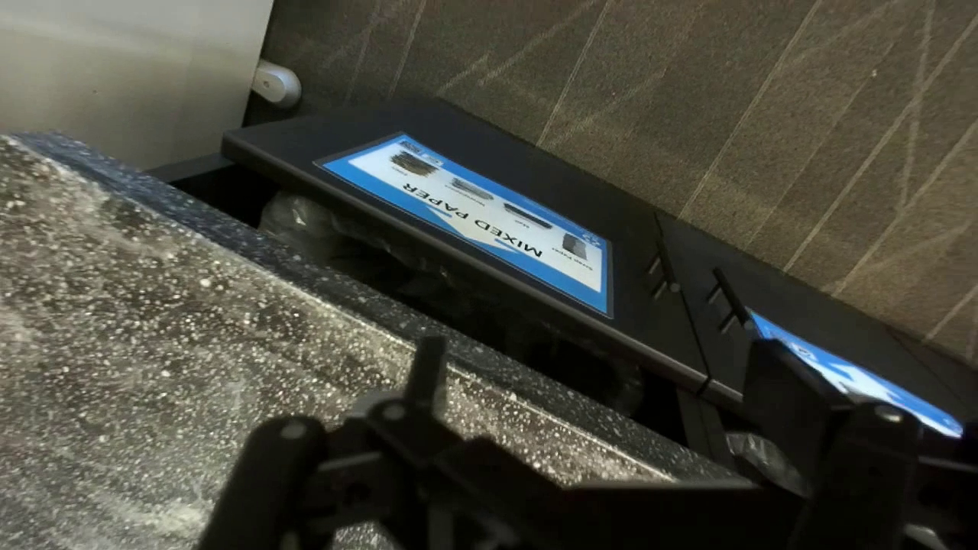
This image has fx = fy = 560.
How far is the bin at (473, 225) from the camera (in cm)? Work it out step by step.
Real span ≈ 44.5 cm
Edges: (292, 119), (686, 312)
Span in the image = √((686 − 292)² + (312 − 119)²) = 439 px
Distance from the camera = focal length × real span / span in the image = 560 × 44.5 / 439 = 56.8 cm
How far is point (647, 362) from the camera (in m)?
0.468
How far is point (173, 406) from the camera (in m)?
0.342
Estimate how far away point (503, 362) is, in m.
0.318
